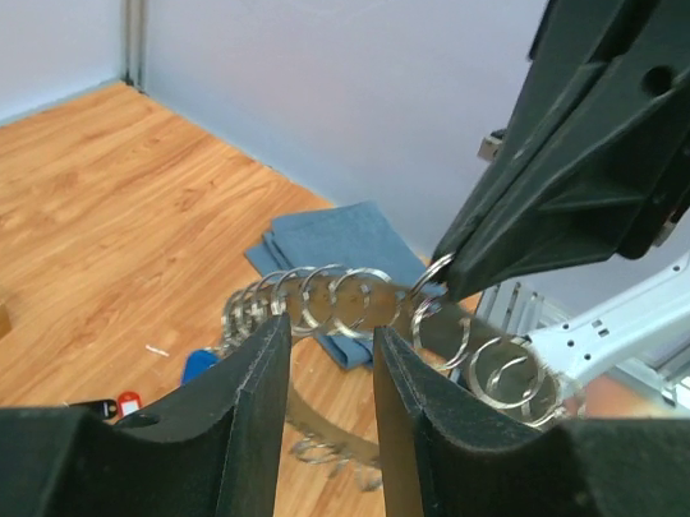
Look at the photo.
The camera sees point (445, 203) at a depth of 31.0 inches.
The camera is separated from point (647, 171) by 6.5 inches.
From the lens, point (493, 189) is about 5.8 inches away.
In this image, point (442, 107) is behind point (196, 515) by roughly 25.7 inches.
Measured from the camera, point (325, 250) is 27.2 inches away.
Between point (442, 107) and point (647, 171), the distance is 22.7 inches.
